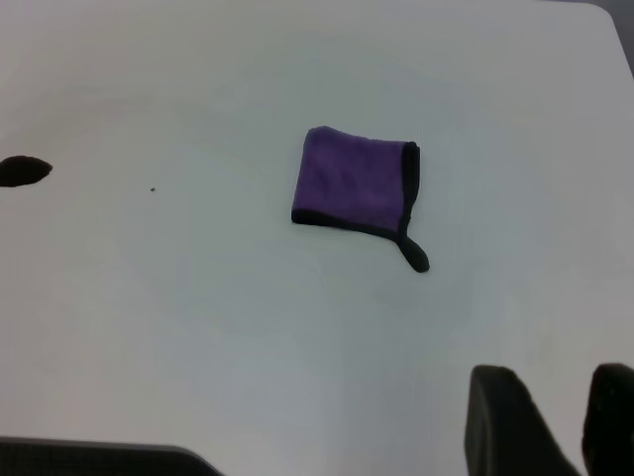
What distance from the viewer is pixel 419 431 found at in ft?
1.513

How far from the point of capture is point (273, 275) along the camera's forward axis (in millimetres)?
537

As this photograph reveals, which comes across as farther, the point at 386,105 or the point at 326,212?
the point at 386,105

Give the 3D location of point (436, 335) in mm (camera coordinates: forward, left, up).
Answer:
(506, -105, -78)

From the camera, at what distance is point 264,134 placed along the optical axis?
63.5 cm

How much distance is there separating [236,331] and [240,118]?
25.2cm

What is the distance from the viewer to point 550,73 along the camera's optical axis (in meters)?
0.695

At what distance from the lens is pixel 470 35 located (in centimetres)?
73.3

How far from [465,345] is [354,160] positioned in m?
0.211

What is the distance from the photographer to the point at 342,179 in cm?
58.5

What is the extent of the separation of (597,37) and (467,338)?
454 millimetres

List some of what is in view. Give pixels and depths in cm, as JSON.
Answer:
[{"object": "rag", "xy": [352, 182], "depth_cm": 58.3}]

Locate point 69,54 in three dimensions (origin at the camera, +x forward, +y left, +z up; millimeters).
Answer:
(701, 278, 218)

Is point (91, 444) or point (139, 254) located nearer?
point (91, 444)

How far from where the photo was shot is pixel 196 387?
47.9 cm

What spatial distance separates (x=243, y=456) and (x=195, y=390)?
0.214 feet

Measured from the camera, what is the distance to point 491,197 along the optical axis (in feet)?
1.941

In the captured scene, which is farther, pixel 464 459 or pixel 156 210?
pixel 156 210
